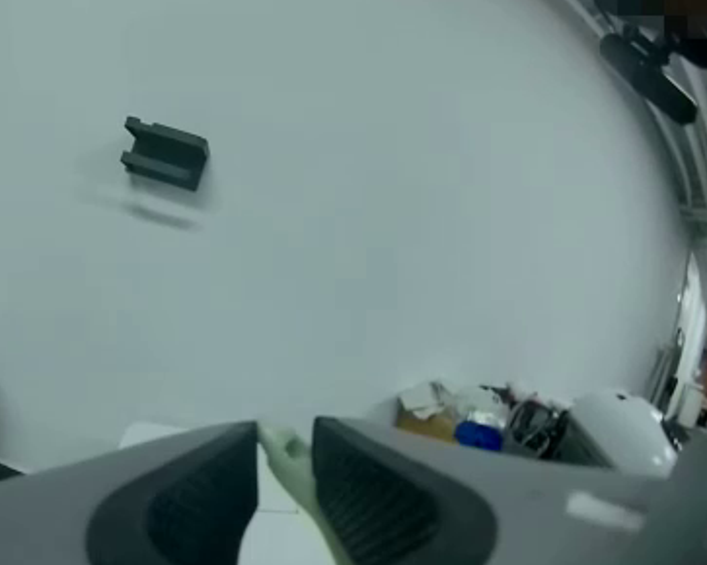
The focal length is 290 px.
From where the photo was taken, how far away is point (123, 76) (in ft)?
1.484

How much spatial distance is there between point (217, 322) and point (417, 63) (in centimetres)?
88.7

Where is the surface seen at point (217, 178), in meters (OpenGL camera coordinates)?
(-0.298, 0.239, -0.587)

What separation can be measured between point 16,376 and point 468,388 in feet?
4.369

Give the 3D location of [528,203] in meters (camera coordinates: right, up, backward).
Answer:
(0.602, 0.259, -0.957)

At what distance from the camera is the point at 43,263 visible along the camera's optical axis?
17.47 inches

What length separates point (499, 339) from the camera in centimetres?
99.7

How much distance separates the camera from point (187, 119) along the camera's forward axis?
0.536m

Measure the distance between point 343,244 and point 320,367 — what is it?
1.075 feet

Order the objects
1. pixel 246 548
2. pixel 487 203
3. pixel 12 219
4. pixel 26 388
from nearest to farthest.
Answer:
pixel 246 548, pixel 12 219, pixel 26 388, pixel 487 203

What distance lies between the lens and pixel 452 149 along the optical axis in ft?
2.652

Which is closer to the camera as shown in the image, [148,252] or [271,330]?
[148,252]

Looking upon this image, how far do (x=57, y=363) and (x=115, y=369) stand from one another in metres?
0.166

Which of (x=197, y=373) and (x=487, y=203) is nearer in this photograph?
(x=197, y=373)

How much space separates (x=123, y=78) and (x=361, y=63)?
591 millimetres

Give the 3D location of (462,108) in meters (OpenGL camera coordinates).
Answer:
(0.342, 0.507, -0.806)

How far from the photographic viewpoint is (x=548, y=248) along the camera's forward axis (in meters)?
1.030

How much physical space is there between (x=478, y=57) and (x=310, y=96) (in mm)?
612

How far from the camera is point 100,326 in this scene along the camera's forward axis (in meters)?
0.523

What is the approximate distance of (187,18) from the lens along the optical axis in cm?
48.3

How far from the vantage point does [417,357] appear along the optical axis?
0.876 m

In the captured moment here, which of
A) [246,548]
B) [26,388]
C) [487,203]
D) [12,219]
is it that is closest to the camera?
[246,548]
